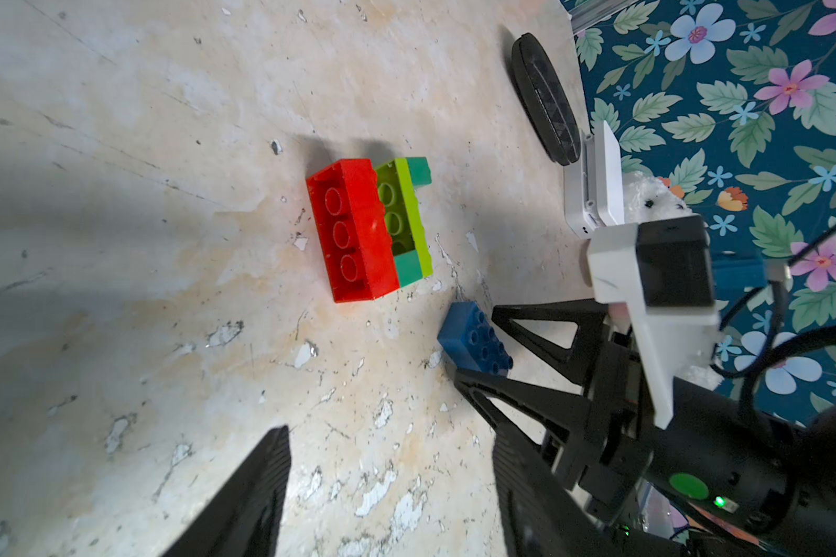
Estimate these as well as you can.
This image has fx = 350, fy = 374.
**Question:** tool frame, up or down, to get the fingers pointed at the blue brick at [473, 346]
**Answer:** down

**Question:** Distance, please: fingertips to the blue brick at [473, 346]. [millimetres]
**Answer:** approximately 147 millimetres

